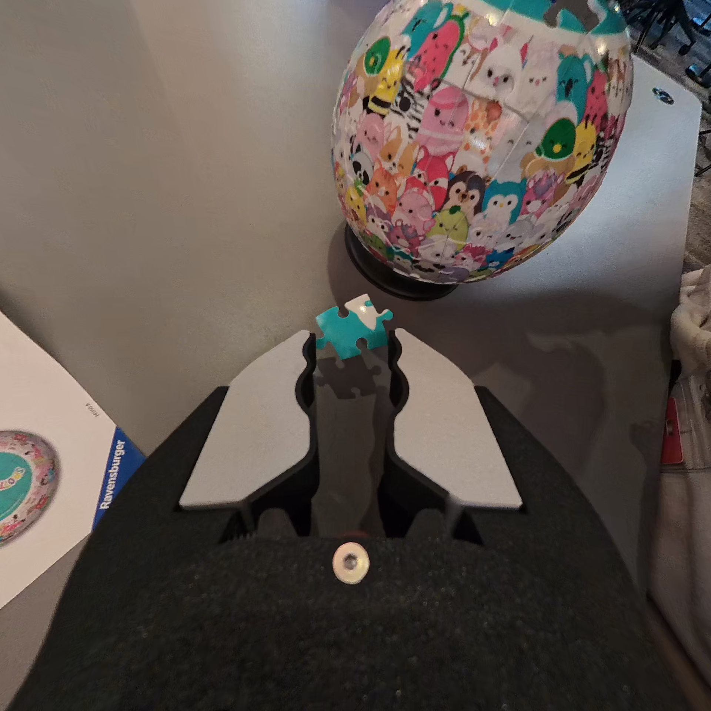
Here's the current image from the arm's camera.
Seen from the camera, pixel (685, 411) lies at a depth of 0.207 m.
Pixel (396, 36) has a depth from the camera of 0.102 m.
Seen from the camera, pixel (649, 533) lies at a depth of 0.177 m.
